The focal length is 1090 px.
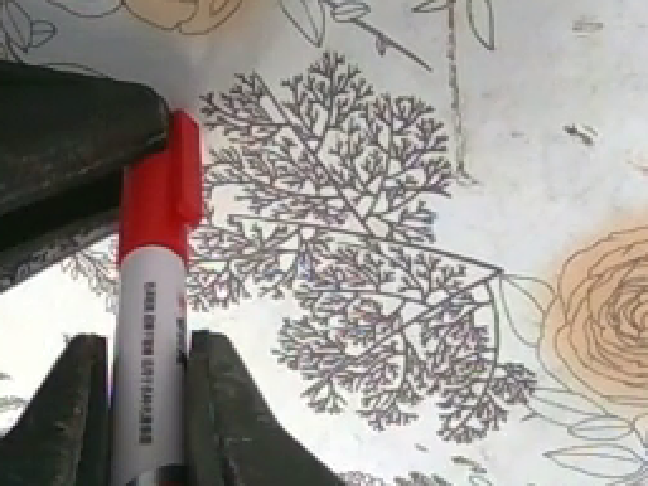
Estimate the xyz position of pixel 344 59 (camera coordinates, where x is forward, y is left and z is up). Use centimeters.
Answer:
(18.7, -0.3, 3.1)

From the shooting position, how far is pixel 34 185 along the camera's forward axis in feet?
0.516

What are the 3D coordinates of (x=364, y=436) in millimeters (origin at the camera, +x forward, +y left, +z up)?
(225, -7, -39)

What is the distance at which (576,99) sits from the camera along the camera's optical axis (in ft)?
0.612

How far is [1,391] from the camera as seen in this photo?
231 millimetres

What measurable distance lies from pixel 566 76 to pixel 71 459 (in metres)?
0.117

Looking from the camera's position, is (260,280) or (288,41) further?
(260,280)

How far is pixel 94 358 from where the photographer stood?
130mm

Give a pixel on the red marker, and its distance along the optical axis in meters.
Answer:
(155,270), 0.151 meters

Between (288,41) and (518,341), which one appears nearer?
(288,41)

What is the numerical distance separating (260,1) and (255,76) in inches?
0.53

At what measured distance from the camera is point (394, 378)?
0.217 m

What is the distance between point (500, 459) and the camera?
22.4cm

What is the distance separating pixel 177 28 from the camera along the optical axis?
0.613 ft

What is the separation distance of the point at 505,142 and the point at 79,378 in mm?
97

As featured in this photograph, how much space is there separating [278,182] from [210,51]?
0.027 meters

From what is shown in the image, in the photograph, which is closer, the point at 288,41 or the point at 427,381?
the point at 288,41

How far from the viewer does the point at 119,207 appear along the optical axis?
0.561 feet
